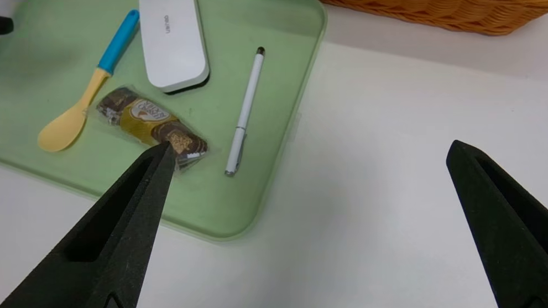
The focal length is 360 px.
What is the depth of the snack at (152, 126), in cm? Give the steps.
Actual size: about 3.6 cm
Endpoints: (143, 142), (164, 109)
Size in the image = sqrt((164 - 143)^2 + (142 - 109)^2) = 39 px
Distance from the camera = focal length * actual size / size in the image = 360 * 3.6 / 39 = 33.2 cm
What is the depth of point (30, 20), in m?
0.442
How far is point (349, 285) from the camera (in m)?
0.292
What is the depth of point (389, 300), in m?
0.284
